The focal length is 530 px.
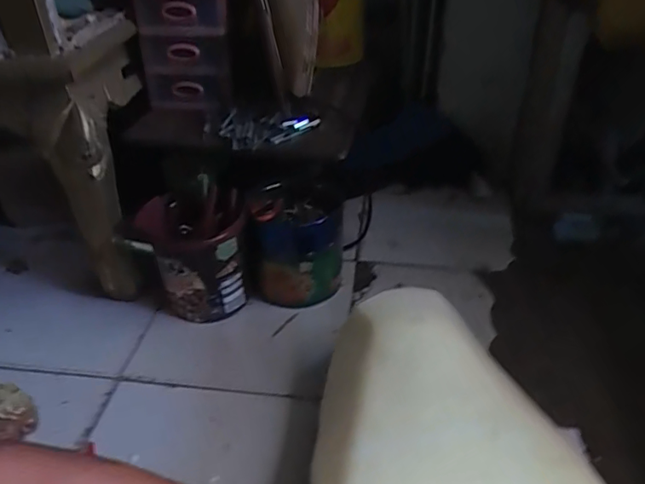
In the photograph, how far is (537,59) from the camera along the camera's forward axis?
987 mm

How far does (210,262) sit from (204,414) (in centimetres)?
20.4

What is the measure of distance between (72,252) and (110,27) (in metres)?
0.44

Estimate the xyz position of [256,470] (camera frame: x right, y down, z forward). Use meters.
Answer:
(-0.086, 0.295, 0.678)

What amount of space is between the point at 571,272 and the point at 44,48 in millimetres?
804

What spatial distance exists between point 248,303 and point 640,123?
80.3cm

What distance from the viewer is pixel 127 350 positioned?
0.74 metres

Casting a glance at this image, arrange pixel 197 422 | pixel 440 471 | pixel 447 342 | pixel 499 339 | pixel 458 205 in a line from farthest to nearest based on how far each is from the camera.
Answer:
pixel 458 205 > pixel 499 339 > pixel 197 422 > pixel 447 342 > pixel 440 471

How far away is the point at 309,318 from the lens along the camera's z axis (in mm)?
812

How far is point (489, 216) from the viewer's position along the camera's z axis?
40.71 inches

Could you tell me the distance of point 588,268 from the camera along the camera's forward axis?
0.84 m

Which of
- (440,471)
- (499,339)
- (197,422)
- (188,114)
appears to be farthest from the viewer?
(188,114)

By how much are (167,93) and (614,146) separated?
0.82 m

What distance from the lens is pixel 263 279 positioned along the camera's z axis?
31.18 inches

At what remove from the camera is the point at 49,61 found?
0.59 m

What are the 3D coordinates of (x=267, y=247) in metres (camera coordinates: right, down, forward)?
(-0.078, 0.008, 0.755)

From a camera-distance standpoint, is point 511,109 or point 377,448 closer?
point 377,448

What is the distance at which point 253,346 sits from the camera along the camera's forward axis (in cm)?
76.9

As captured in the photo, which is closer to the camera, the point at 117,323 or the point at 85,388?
the point at 85,388

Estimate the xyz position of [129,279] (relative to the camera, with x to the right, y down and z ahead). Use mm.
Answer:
(-315, 62, 858)

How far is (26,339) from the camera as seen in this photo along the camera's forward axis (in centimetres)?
76.4

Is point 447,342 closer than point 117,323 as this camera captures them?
Yes

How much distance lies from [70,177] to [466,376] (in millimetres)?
538
